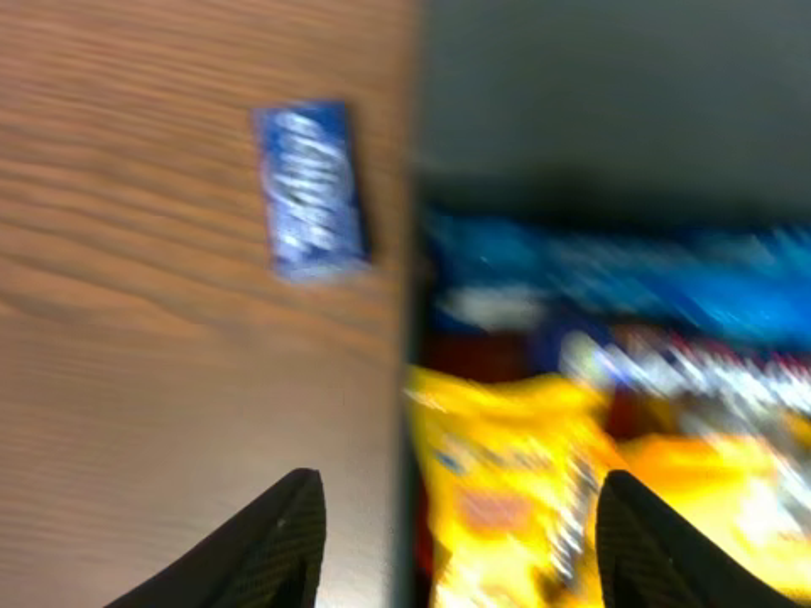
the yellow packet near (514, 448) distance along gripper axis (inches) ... 2.9
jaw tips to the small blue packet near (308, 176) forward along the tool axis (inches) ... 6.5
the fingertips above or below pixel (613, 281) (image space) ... below
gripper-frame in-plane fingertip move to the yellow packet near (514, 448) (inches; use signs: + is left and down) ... (-0.8, +2.0)
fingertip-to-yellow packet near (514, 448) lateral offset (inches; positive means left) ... -0.8
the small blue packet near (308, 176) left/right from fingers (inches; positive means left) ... +2.5
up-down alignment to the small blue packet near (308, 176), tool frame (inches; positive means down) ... -0.7
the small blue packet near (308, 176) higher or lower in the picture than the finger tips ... higher
